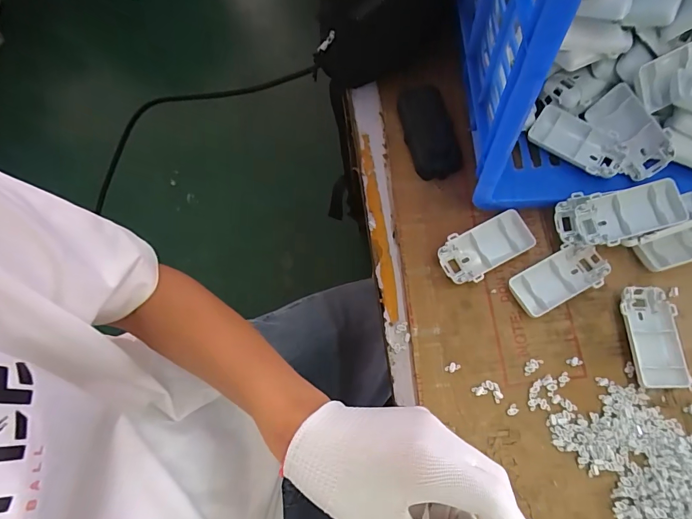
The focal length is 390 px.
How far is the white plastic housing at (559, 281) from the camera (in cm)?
39.0
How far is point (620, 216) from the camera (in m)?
0.369
